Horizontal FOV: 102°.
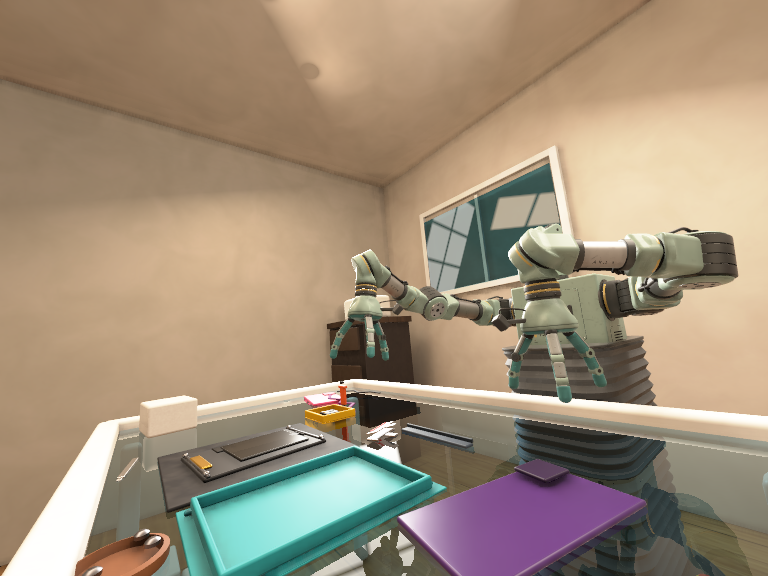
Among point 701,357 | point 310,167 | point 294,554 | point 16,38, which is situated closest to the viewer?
point 294,554

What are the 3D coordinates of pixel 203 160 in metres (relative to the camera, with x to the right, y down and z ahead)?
(-1.443, -1.019, 2.504)

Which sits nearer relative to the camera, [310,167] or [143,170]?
[143,170]

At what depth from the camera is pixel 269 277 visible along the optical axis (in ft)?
8.728

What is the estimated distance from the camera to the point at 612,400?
81.7 cm

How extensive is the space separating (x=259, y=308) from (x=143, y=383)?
0.883m

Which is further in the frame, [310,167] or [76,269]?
[310,167]

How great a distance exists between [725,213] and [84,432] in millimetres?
3601

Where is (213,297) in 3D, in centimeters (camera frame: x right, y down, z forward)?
(-129.2, 7.2, 237.4)

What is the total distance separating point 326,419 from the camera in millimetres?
908

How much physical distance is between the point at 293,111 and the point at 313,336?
1816mm

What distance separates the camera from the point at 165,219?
89.54 inches

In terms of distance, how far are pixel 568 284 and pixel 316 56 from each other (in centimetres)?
195.3

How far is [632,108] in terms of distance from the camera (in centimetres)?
178.8

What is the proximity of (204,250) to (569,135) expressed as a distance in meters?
2.704

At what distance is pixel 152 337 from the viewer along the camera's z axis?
210.8cm

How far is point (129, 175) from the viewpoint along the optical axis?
219.0 cm

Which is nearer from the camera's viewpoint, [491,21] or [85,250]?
[491,21]

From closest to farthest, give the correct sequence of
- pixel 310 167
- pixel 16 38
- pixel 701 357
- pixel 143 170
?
pixel 701 357, pixel 16 38, pixel 143 170, pixel 310 167

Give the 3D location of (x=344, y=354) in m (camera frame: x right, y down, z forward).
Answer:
(-0.334, 0.562, 2.647)

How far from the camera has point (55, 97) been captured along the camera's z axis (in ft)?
6.638

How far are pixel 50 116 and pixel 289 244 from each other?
5.479 feet

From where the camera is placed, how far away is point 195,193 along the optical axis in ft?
7.960
